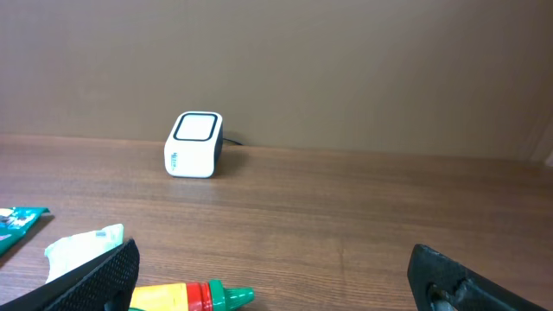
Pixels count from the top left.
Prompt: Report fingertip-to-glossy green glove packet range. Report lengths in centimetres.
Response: 43.9 centimetres.

